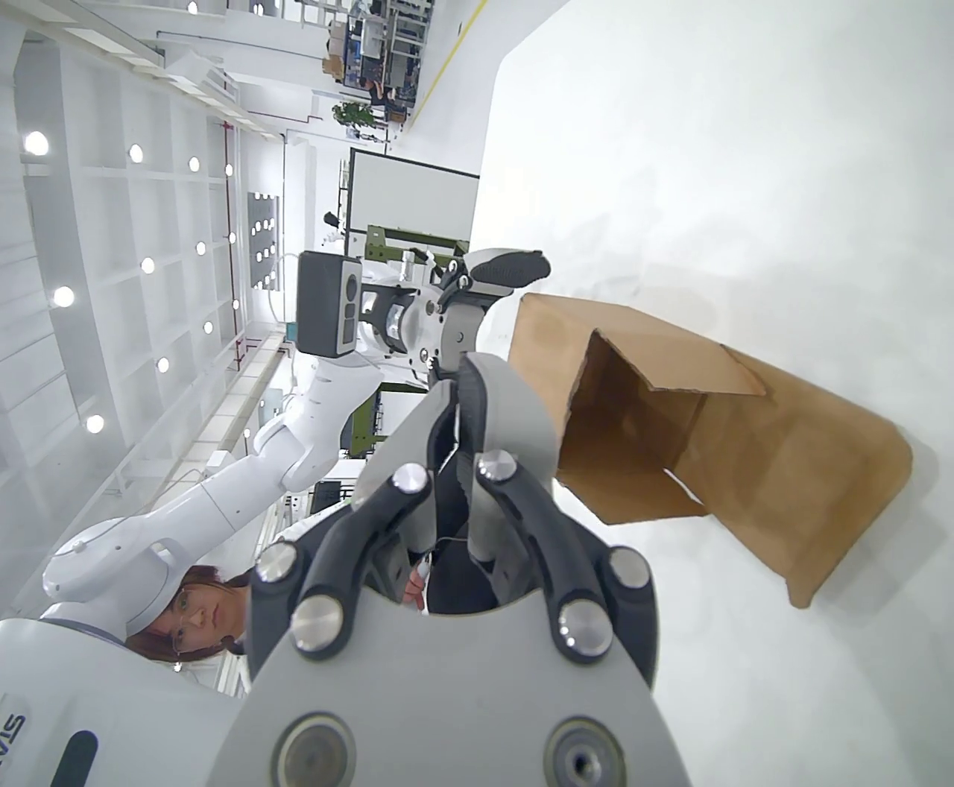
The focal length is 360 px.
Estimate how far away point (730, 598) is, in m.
0.168
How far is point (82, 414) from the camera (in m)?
3.701
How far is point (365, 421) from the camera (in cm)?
111.6
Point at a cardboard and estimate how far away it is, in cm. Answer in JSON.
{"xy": [657, 411], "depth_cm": 22.2}
